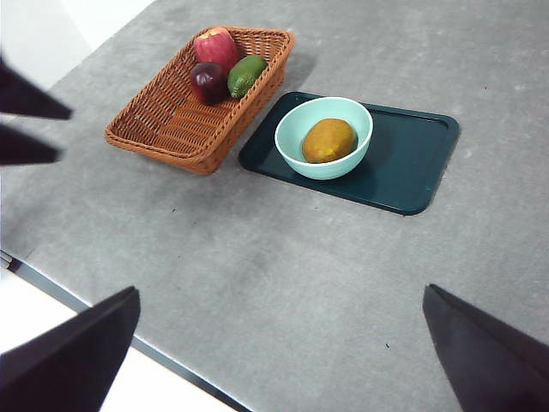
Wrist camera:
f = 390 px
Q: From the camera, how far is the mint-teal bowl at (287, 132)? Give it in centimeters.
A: 50.6 cm
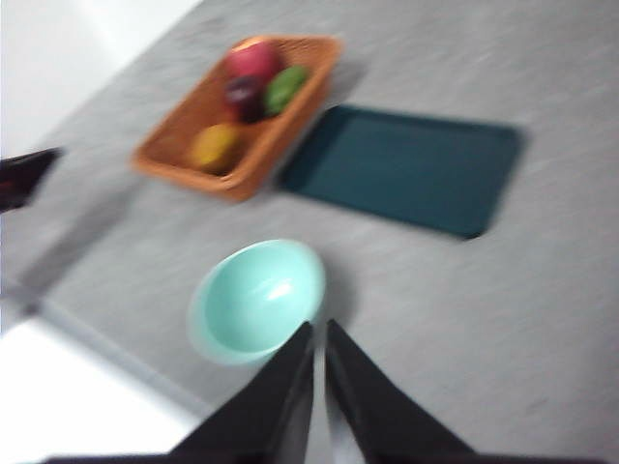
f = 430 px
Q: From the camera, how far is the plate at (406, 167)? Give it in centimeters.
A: 52.0 cm
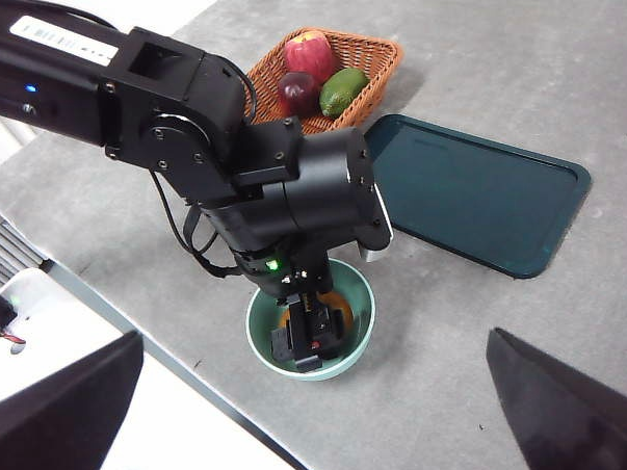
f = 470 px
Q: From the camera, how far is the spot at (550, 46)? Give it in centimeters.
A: 65.9 cm
